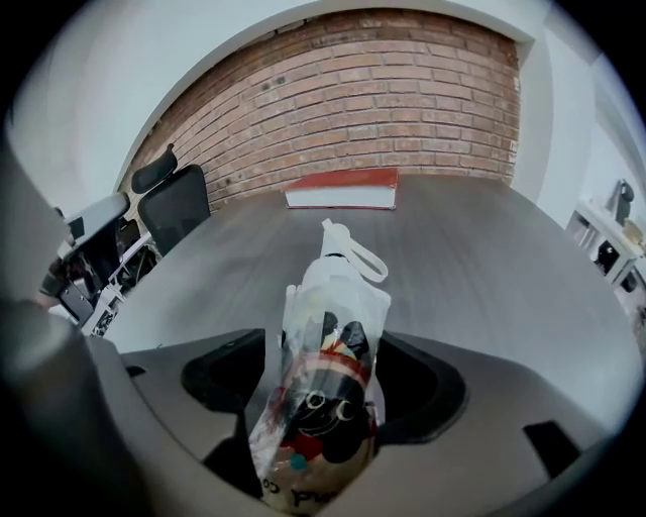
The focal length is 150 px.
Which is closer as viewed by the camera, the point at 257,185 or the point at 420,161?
the point at 420,161

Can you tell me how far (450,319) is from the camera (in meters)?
0.123

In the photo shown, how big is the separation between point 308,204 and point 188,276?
327mm

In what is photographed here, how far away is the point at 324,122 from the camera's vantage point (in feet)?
1.646

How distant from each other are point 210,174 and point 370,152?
35.41 inches

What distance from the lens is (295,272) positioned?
0.216m

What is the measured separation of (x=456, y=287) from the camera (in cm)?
14.5

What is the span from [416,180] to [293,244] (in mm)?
442

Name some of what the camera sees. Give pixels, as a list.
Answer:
- small folded umbrella [328,395]

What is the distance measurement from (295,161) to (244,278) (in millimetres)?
628

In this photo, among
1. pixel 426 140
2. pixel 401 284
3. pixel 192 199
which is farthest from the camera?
pixel 192 199

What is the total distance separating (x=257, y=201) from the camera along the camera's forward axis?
53.6 centimetres

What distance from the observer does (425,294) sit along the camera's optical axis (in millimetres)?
151

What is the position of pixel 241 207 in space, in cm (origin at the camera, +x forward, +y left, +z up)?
(53.5, 30.9, 19.2)

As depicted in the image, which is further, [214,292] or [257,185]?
[257,185]

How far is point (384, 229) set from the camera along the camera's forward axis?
250mm

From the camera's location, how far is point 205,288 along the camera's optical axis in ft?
0.748

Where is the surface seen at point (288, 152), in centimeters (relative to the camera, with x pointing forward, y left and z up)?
(61.2, 15.4, 47.8)
